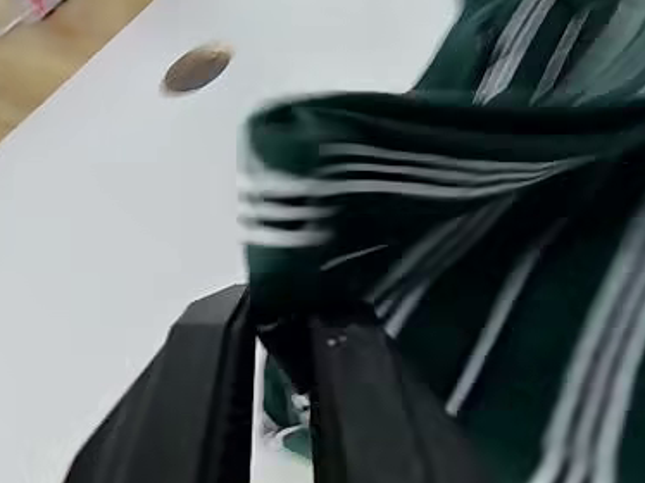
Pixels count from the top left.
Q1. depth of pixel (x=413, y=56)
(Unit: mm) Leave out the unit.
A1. 253

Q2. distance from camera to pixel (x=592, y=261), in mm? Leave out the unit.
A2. 139

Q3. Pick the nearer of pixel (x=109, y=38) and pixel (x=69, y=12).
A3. pixel (x=109, y=38)

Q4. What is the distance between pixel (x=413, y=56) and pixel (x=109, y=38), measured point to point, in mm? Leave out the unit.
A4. 276

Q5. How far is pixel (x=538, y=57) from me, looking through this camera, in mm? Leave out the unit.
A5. 211

